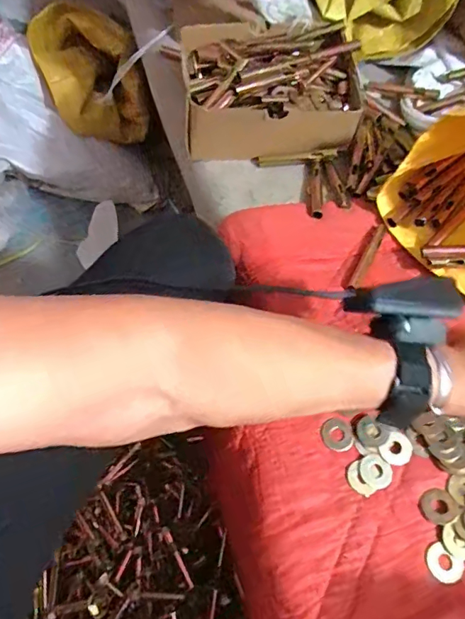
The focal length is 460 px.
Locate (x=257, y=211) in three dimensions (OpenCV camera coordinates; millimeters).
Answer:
(26, -101, 472)

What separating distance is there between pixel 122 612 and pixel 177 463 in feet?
0.81

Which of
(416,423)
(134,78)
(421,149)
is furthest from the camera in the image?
(134,78)

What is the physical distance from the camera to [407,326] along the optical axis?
10.88 inches

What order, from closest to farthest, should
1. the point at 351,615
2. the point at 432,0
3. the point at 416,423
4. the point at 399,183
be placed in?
the point at 351,615 < the point at 416,423 < the point at 399,183 < the point at 432,0

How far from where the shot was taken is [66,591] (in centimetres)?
57.7

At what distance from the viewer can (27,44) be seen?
0.90m

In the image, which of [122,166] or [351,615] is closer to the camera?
[351,615]

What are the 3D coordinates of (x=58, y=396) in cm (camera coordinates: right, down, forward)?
(-7.4, 3.7, 19.5)

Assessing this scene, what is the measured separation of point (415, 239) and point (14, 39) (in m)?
0.87

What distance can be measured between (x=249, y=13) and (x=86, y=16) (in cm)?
51.3

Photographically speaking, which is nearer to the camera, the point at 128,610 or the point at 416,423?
the point at 416,423

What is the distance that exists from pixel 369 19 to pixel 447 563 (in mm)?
614

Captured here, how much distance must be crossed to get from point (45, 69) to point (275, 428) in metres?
0.89

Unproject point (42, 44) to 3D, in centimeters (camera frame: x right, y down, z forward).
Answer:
(-40.1, -55.9, 97.0)

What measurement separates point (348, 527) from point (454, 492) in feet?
0.27

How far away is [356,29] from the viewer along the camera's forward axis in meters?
0.60

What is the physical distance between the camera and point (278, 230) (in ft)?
1.49

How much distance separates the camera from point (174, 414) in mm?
242

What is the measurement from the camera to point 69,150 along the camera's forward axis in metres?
0.93

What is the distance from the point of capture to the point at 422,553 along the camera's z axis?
321mm

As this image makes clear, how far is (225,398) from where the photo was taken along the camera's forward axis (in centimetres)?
24.9

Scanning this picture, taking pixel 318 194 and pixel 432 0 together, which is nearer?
pixel 318 194
